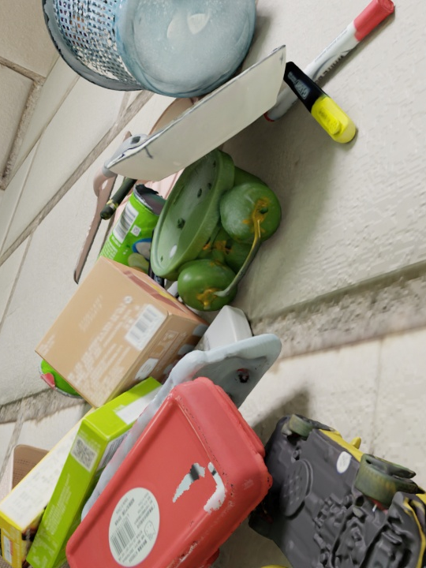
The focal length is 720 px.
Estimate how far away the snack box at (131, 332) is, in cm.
57.9
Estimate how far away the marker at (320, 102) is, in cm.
54.5
